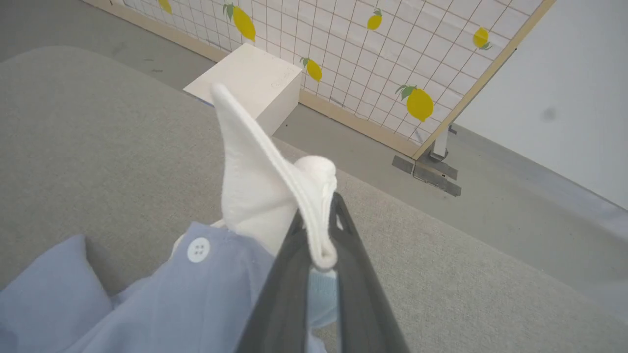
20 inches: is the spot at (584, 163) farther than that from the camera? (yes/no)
yes

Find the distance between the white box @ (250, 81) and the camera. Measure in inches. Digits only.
27.8

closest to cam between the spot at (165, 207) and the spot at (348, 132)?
spot at (165, 207)

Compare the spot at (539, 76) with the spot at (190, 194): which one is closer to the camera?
spot at (190, 194)

